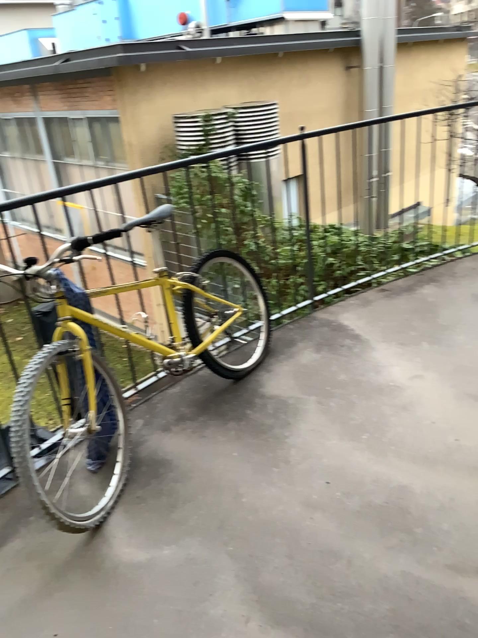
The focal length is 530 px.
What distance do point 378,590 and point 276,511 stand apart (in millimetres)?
412

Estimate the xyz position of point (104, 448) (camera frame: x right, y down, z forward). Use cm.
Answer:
(-53, 55, 212)

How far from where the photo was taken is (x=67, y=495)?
75.0 inches

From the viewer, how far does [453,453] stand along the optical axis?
1.96 meters

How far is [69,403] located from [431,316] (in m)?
2.00

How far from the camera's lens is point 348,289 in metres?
3.33

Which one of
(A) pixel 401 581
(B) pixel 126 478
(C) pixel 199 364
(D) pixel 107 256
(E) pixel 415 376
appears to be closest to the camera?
(A) pixel 401 581

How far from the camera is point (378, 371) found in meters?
2.52

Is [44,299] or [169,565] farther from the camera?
[44,299]

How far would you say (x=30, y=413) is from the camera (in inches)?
83.7

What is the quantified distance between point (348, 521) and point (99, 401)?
3.36 ft

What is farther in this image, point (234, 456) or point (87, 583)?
point (234, 456)

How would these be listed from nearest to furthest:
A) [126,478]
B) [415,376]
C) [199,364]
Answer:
[126,478] → [415,376] → [199,364]

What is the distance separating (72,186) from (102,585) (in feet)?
4.55

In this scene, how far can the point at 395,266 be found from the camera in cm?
355

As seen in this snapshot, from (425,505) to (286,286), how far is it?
1589 mm

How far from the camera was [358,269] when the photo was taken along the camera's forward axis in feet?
11.3

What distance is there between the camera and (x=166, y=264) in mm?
2504

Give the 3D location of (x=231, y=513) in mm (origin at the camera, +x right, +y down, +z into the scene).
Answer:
(-22, 683, 1794)

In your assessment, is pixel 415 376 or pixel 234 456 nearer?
pixel 234 456

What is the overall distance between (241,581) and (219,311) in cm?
137

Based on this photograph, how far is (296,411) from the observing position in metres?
2.30

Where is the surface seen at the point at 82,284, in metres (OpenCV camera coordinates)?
(-0.58, -0.10, 1.98)
